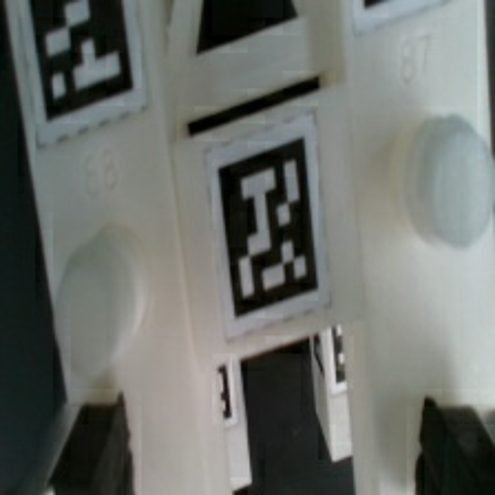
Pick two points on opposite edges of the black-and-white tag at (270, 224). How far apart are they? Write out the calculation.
Real size ≈ 2.5 cm
Edge pixels: (215, 230), (318, 220)
Size in pixels = √((318 − 215)² + (230 − 220)²) = 103 px
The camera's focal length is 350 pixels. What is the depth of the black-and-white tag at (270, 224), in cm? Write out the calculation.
Distance from the camera = focal length × real size ÷ size in pixels = 350 × 2.5 ÷ 103 = 8.5 cm
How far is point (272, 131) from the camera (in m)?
0.081
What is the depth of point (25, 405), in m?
0.200
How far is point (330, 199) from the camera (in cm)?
8.3
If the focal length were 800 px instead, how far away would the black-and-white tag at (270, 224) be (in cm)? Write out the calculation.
Distance from the camera = focal length × real size ÷ size in pixels = 800 × 2.5 ÷ 103 = 19.4 cm
